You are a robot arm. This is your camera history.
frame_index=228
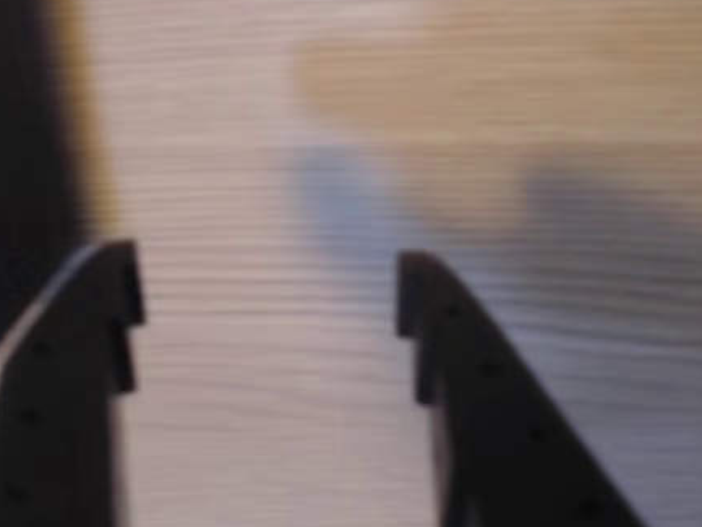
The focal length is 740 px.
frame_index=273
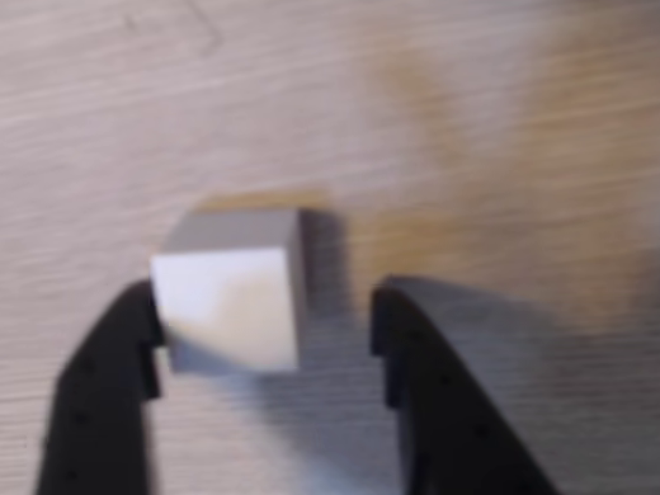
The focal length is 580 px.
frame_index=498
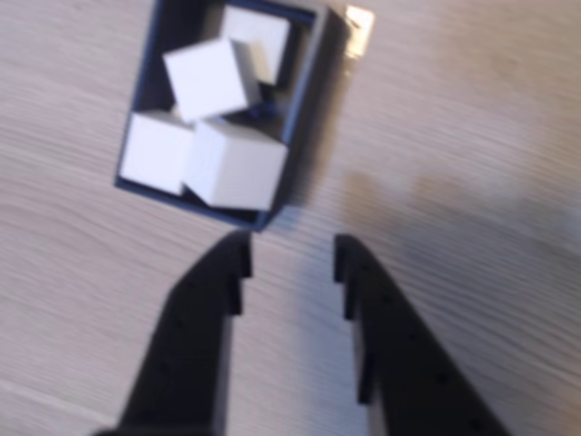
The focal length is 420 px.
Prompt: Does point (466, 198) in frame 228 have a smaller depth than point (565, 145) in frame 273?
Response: No

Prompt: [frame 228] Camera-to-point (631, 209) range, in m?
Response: 0.172 m

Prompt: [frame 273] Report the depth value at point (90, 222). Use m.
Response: 0.141 m

